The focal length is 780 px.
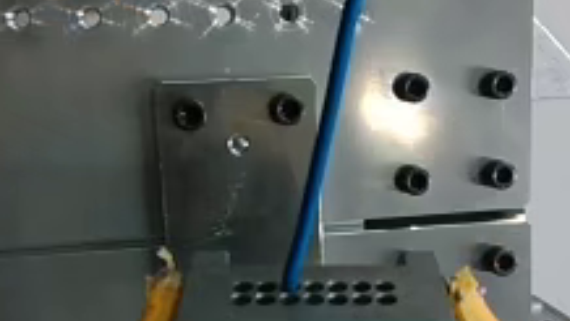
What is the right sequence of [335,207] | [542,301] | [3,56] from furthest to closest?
[542,301] → [335,207] → [3,56]

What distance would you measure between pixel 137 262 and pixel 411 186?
0.092 metres

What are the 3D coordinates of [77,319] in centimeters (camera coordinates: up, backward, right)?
(-5.0, -24.8, -6.5)

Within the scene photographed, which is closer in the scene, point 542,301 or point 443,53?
point 443,53

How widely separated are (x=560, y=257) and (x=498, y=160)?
0.074 meters

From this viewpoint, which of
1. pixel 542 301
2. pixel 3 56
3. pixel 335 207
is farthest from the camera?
pixel 542 301

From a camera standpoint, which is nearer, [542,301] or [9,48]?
[9,48]

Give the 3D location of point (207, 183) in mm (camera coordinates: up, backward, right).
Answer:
(-7, -244, -24)

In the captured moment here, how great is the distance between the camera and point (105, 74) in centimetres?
24.1

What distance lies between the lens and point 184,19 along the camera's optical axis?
0.243m

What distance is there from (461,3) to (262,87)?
0.233ft

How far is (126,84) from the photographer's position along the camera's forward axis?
0.795 ft

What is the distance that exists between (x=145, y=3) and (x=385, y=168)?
0.302 ft

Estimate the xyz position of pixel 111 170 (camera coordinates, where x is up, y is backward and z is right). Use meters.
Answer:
(-0.003, -0.244, -0.054)

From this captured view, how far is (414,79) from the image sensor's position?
10.04 inches

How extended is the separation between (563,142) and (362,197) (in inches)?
3.78

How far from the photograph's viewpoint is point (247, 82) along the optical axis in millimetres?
244

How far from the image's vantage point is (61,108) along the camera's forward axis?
0.788ft

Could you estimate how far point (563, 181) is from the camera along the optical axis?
1.008ft

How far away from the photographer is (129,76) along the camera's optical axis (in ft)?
0.794

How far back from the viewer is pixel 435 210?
0.863 feet

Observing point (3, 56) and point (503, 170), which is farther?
point (503, 170)

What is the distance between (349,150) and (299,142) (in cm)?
1.9
